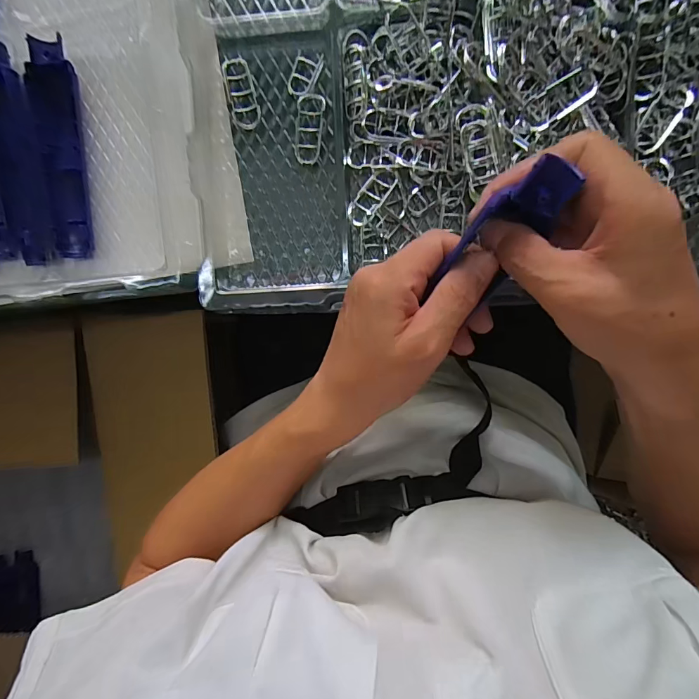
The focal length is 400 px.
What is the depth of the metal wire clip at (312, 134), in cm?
32.3
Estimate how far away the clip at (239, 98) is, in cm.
32.4
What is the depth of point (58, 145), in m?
0.325
